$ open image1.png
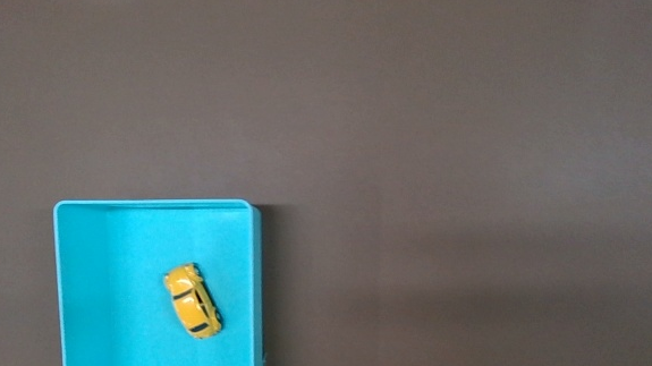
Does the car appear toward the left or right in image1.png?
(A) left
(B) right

A

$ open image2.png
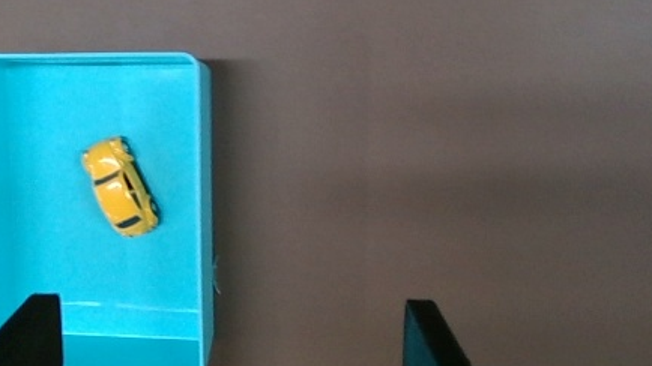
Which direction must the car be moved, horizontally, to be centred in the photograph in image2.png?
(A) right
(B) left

A

